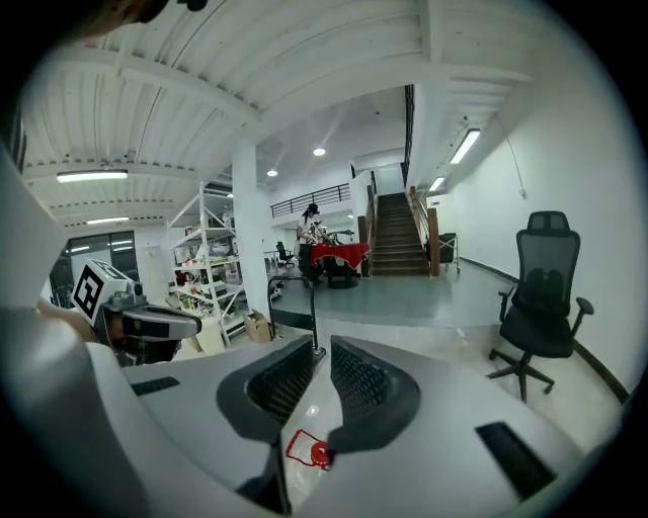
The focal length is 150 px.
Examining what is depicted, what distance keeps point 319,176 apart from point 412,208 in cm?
499.5

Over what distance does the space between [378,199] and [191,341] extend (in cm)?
713.9

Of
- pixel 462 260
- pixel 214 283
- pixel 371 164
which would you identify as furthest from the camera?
pixel 371 164

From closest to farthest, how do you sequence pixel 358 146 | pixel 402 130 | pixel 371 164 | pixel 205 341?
pixel 205 341, pixel 402 130, pixel 358 146, pixel 371 164

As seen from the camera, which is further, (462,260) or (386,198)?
(386,198)

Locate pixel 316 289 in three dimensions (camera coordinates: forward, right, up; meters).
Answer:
(2.667, -0.115, -0.472)

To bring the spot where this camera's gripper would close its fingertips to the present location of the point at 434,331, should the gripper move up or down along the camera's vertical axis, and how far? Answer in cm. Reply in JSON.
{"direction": "down", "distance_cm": 52.9}

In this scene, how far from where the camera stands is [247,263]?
179.2 centimetres

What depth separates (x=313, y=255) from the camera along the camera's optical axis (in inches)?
98.51

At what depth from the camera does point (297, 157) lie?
597.2 centimetres

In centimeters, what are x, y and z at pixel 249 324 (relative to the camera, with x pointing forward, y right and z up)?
(163.5, -85.9, -71.8)

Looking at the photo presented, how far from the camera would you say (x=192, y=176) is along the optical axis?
2.204 meters

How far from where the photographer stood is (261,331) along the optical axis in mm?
1569

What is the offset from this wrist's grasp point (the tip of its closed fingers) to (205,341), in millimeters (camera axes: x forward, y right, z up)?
(1221, -1280, -804)

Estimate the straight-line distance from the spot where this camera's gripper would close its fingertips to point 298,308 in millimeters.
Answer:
1985

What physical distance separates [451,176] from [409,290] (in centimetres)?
384.2

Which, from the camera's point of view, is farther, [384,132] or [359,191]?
[384,132]

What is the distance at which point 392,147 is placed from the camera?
5.337 metres

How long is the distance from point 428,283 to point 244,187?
3032 mm

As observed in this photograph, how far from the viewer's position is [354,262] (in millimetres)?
2265

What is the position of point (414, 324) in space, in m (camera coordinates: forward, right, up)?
(1.220, 0.830, -0.555)

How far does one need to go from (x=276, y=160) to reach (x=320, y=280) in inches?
234.97

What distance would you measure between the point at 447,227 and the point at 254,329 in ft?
17.145

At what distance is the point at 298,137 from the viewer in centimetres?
474.0

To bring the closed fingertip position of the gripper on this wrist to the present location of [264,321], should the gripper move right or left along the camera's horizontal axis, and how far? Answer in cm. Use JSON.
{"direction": "left", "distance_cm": 65.1}

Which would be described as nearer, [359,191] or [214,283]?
[214,283]

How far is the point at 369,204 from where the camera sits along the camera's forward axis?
4.297 metres
